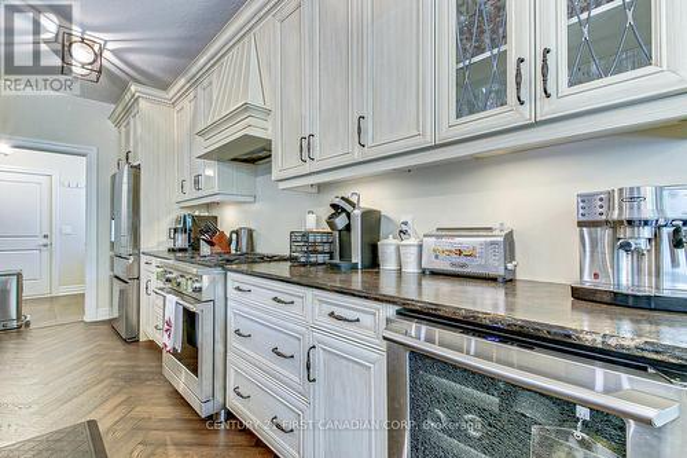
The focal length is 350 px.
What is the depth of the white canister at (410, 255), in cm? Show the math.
Edges: (410, 238), (410, 273)
Physical size ≈ 16.9 cm
Apparent size = 273 − 238 = 35 px
Depth = focal length × physical size ÷ apparent size = 350 × 16.9 ÷ 35 = 169.0 cm
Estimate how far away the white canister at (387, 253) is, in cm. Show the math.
Edges: (390, 234), (391, 270)
Physical size ≈ 18.7 cm
Apparent size = √((391 − 390)² + (270 − 234)²) = 36 px
Depth = focal length × physical size ÷ apparent size = 350 × 18.7 ÷ 36 = 181.8 cm
